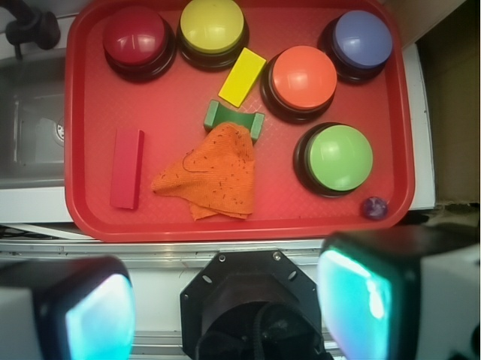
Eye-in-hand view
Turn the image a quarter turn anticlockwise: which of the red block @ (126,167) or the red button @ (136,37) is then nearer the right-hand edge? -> The red block.
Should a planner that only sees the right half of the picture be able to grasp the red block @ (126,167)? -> No.
